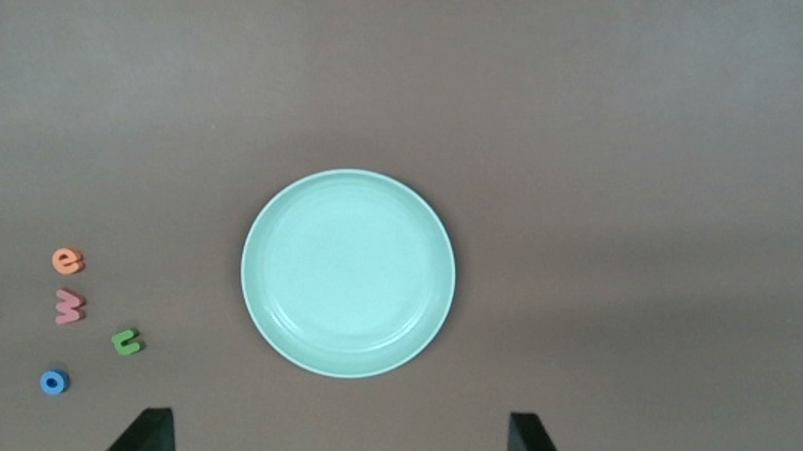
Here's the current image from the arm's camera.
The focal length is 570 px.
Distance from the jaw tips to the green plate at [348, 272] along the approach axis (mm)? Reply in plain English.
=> Looking down the gripper's axis, the fingertips are behind the green plate at [348, 272] by 380 millimetres.
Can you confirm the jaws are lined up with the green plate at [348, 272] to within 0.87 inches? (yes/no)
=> No
